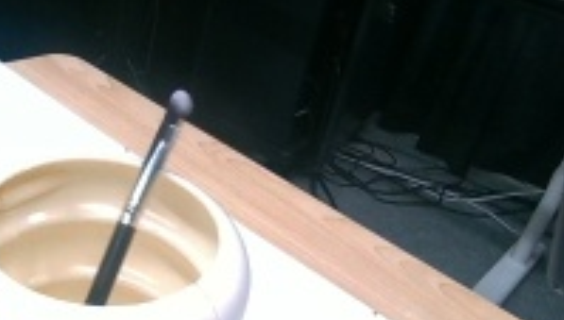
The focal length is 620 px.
(1) I wonder if the brush at column 123, row 239 is further away from the camera than the spot at pixel column 230, row 29. Answer in JSON.
Solution: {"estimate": false}
(2) Does the camera see the spot at pixel column 378, row 49 at a greater distance than the spot at pixel column 32, row 225? Answer in JSON.
Solution: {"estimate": true}
(3) Find the depth of the spot at pixel column 157, row 196. (Unit: metres) Answer in JSON.
Solution: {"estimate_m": 0.228}
(4) How much is the distance from the spot at pixel column 369, row 120 to the brush at column 123, row 239? (Unit: metres) Answer in JSON.
Solution: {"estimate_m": 2.024}
(5) Of the two, the spot at pixel column 378, row 15 and the spot at pixel column 279, row 230, which one is farther back? Answer in JSON.
Solution: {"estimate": "spot at pixel column 378, row 15"}
(6) How distant is the spot at pixel column 279, row 230 from the spot at pixel column 32, row 225? (Unit: metres) Answer in JSON.
Solution: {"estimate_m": 0.219}
(7) Could you check if the spot at pixel column 369, row 120 is closer to the camera than 1.2 m? Answer in JSON.
Solution: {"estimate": false}
